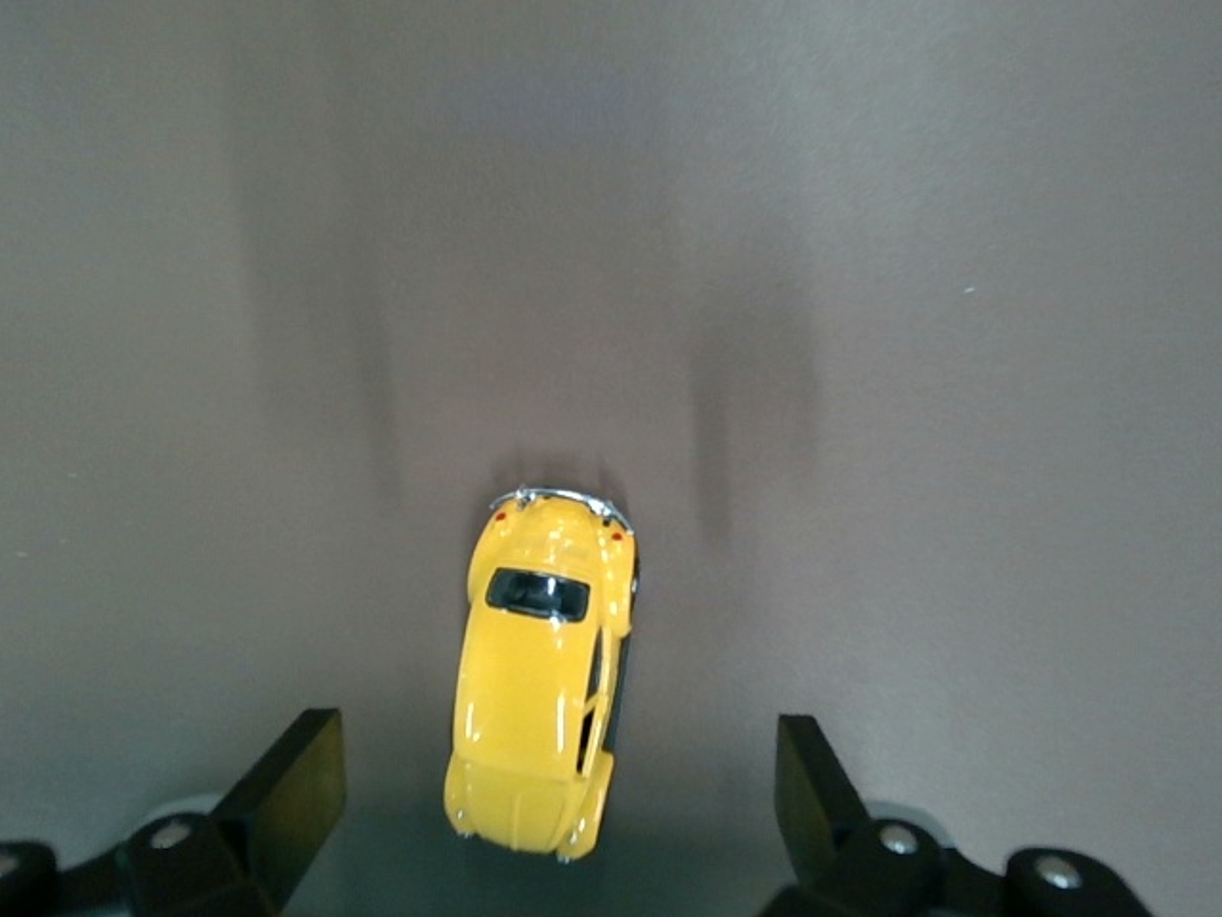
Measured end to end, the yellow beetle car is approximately 4 inches.
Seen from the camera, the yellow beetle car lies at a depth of 7 inches.
